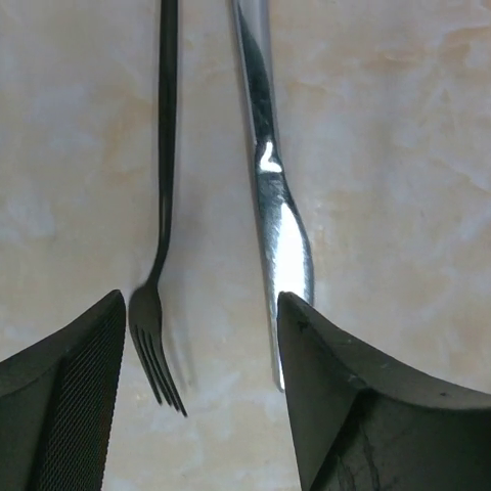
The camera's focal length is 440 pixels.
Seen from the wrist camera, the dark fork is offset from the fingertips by 25 mm left.
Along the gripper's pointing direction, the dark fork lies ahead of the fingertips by 25 mm.
